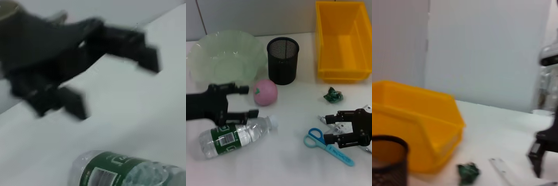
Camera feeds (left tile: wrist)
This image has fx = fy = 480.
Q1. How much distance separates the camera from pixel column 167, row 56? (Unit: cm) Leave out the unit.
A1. 71.5

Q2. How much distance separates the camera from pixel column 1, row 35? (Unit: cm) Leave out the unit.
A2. 36.3

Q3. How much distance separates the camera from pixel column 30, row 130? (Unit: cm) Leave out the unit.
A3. 70.9

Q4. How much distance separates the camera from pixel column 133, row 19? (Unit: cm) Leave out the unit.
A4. 91.2

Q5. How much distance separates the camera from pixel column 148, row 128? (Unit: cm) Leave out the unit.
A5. 54.6

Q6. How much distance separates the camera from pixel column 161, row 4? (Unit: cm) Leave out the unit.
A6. 91.7

